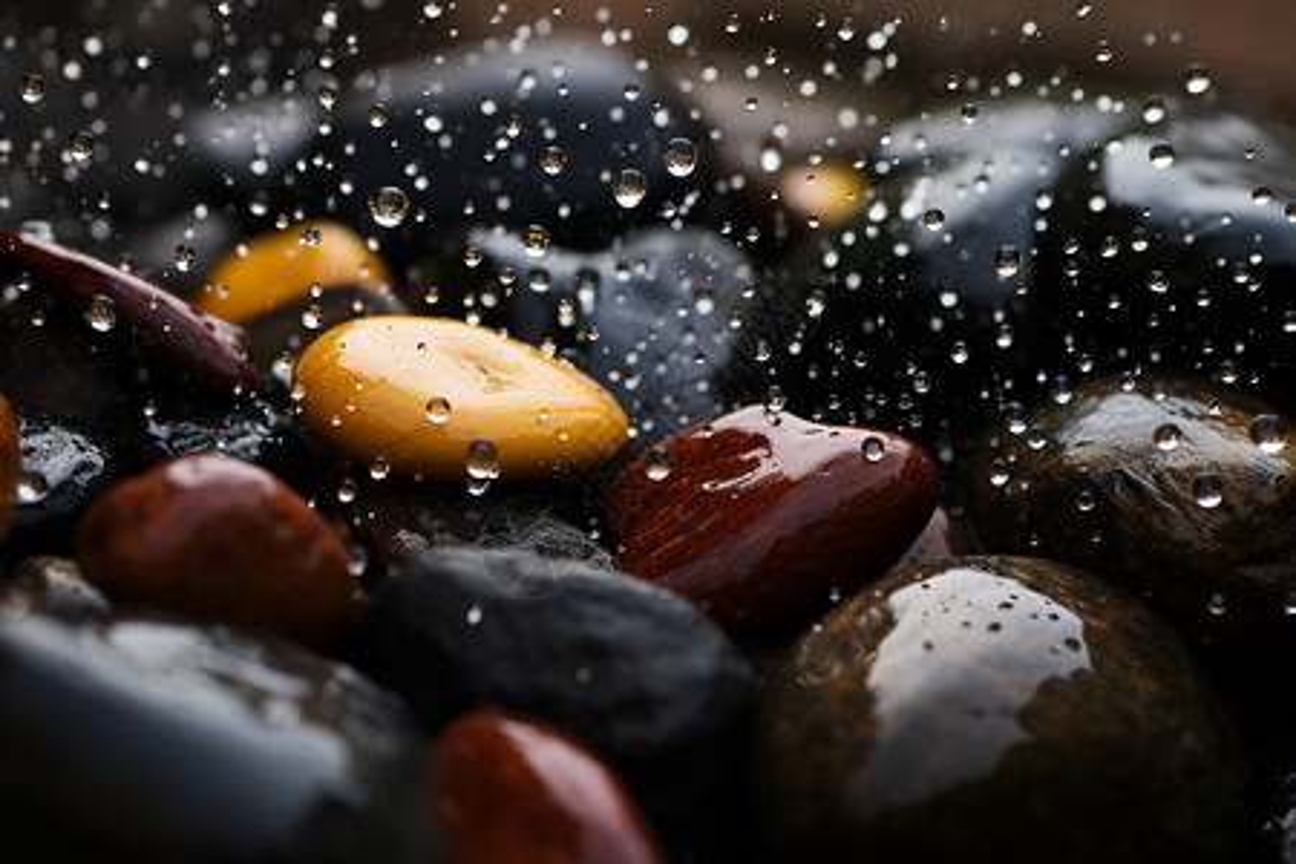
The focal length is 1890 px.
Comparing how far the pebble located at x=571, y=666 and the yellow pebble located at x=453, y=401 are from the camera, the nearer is the pebble.
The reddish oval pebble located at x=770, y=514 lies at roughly 0.218 meters from the camera.
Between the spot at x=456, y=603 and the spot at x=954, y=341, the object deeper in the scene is the spot at x=954, y=341.
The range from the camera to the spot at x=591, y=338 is 0.269 meters.
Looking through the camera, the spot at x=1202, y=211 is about 0.258 meters away.
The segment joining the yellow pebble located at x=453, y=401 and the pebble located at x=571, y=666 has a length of 0.054 meters.
